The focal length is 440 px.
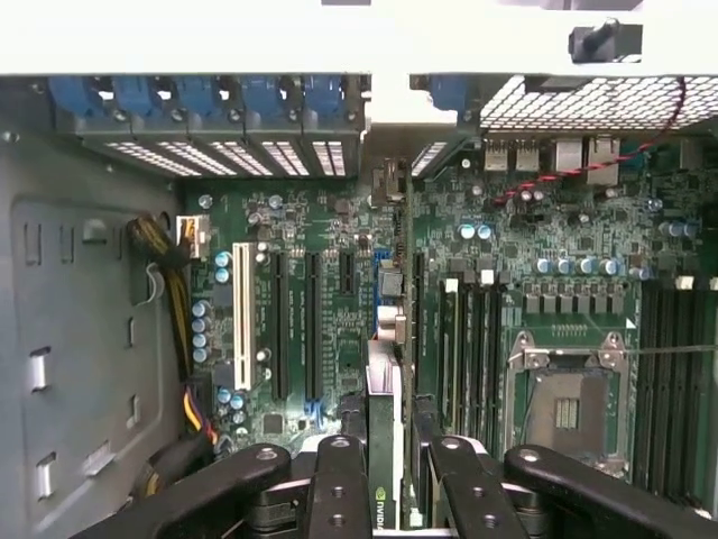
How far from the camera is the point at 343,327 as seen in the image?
0.268m

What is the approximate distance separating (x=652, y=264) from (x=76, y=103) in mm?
303

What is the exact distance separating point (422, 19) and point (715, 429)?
1.005 ft

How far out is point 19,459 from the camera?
5.57 inches

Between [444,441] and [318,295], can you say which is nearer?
[444,441]

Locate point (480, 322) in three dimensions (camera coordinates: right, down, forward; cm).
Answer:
(7.3, 2.9, 26.4)

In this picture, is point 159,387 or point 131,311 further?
point 159,387

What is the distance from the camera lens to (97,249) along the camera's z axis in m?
0.183

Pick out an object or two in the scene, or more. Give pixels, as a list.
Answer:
- gpu (385, 449)

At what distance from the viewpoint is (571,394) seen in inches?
10.61

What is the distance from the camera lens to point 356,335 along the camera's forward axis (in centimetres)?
26.8

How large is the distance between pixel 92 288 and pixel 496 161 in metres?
0.210

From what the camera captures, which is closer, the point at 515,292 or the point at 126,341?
the point at 126,341

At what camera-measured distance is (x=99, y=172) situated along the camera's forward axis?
184 mm

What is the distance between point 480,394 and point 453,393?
0.016 meters

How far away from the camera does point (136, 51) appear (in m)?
0.112

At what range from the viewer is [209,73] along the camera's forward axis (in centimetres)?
11.4

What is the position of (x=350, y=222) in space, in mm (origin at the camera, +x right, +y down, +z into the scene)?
(-4, -31, 265)
